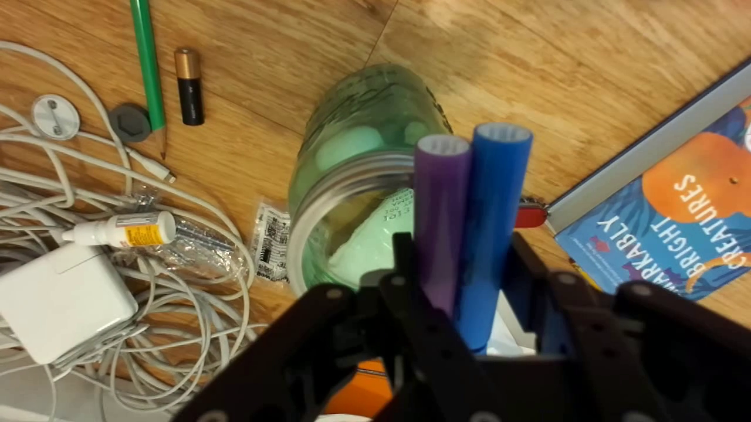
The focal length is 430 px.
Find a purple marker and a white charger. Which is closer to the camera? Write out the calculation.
Purple marker: pixel (442, 150), depth ≈ 12.1 cm
White charger: pixel (66, 298), depth ≈ 31.9 cm
Comparison: 12.1 < 31.9
Closer to the camera: purple marker
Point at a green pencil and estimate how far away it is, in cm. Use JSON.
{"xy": [147, 62], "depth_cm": 28.1}
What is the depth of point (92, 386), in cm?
38.7
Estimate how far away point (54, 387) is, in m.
0.345
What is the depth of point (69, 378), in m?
0.383
